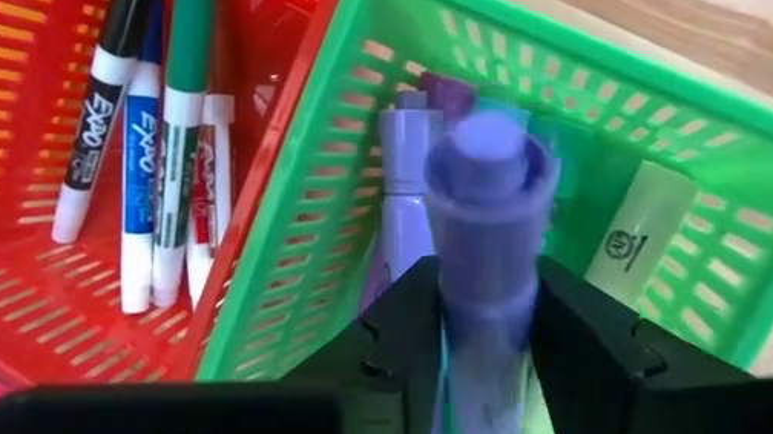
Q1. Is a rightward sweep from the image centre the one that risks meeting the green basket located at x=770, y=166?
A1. Yes.

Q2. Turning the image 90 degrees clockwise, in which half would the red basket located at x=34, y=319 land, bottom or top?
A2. Top.

